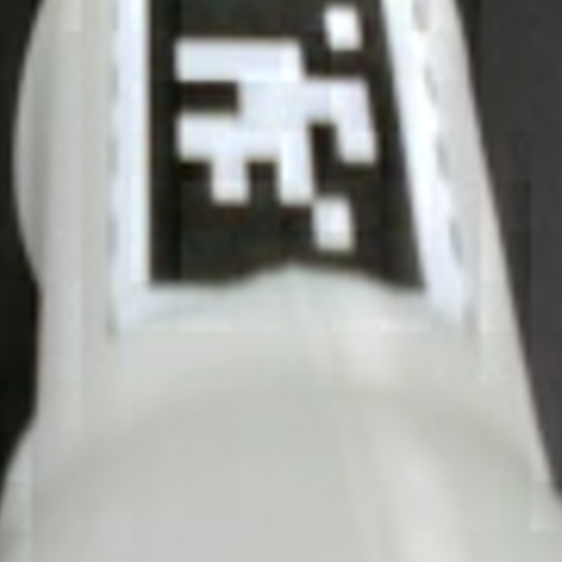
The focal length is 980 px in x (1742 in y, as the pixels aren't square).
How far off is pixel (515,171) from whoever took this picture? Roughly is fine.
Roughly 14 centimeters.
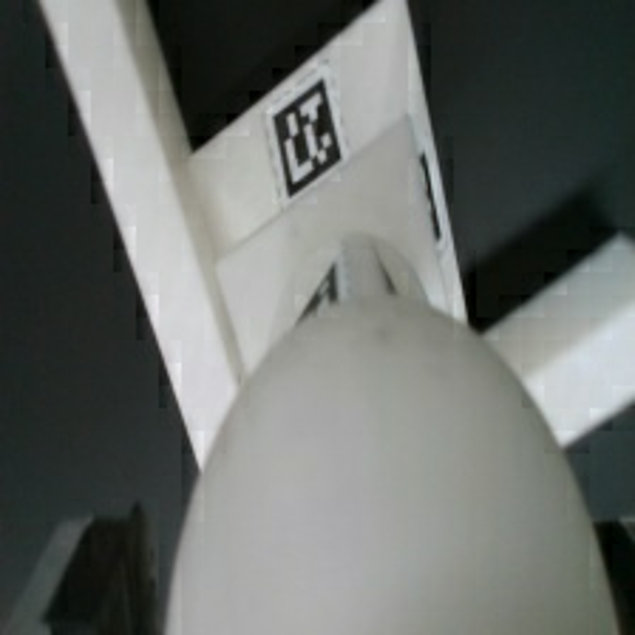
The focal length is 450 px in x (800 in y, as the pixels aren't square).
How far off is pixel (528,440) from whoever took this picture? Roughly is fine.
Roughly 5 centimeters.
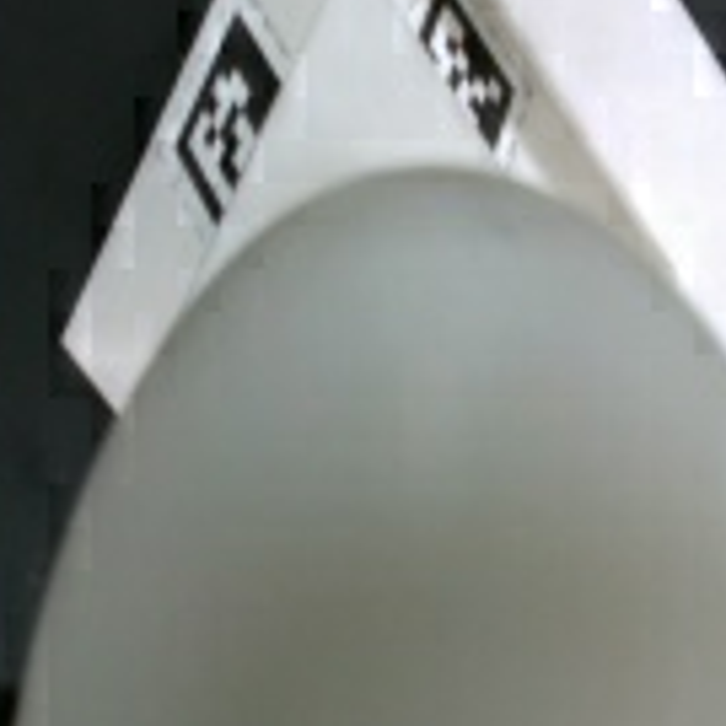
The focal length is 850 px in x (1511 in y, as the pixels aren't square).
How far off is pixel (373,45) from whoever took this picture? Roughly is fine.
Roughly 12 centimeters.
